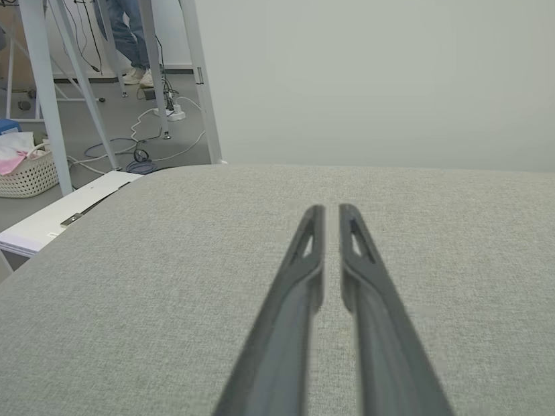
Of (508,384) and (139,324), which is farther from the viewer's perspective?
(139,324)

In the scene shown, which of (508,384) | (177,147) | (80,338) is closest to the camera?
(508,384)

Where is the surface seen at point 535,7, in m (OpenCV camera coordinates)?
(0.440, -0.345, 0.482)

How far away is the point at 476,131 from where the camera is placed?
62.2cm

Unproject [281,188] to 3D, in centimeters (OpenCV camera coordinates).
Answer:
(0.6, -2.6, 42.1)

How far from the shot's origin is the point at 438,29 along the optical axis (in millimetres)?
540

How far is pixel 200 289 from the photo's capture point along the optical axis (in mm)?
290

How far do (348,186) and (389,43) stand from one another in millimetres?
347

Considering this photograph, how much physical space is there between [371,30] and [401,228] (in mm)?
431

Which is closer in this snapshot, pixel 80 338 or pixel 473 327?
pixel 473 327

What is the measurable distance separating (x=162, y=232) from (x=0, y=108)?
2.776 metres

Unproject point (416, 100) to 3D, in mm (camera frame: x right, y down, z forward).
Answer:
(279, -218, 618)

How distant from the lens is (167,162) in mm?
1449

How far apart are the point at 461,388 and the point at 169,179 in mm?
431

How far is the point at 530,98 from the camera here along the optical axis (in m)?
0.561

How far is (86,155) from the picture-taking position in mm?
1581

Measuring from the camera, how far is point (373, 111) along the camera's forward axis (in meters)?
0.652

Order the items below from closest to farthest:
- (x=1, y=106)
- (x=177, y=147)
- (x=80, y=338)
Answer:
(x=80, y=338) < (x=177, y=147) < (x=1, y=106)

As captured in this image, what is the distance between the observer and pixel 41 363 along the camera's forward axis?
25.2cm

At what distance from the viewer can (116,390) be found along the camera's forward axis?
228 mm

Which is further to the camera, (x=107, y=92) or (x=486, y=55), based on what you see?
(x=107, y=92)

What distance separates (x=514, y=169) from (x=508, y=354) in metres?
0.596

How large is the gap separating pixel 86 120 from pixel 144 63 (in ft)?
2.092
